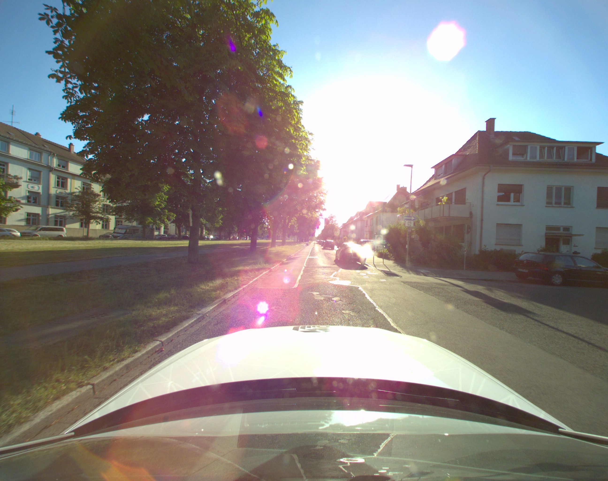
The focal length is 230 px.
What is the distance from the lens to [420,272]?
12935 mm

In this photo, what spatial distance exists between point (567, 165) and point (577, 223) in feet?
13.1

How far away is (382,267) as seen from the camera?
1470 cm

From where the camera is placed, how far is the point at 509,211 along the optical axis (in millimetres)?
15854

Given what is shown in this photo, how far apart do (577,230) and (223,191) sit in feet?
77.8

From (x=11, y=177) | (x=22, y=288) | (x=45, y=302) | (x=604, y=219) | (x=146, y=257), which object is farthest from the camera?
(x=11, y=177)

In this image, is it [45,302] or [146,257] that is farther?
[146,257]

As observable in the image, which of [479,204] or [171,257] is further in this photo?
[479,204]

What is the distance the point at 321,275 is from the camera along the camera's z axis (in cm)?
999

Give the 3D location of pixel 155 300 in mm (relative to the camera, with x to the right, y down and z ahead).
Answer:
(-3450, 1374, 5134)

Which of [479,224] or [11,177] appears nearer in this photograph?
[479,224]

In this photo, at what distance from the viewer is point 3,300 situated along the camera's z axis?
431cm

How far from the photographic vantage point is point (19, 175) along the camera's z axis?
3303 centimetres

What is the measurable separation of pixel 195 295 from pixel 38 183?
165 feet

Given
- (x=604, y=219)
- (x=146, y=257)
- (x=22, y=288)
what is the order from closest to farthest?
1. (x=22, y=288)
2. (x=146, y=257)
3. (x=604, y=219)

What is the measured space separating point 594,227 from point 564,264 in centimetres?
1034

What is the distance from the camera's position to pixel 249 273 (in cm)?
930

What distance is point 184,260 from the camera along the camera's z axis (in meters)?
11.4

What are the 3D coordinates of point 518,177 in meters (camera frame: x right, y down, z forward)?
(14.65, -4.21, 15.83)

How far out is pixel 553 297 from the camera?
7.00 m

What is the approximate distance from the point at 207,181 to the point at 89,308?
214 inches

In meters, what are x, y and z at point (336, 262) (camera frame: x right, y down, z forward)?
(1.92, 1.61, 15.65)

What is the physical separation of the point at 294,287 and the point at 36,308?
5538 millimetres
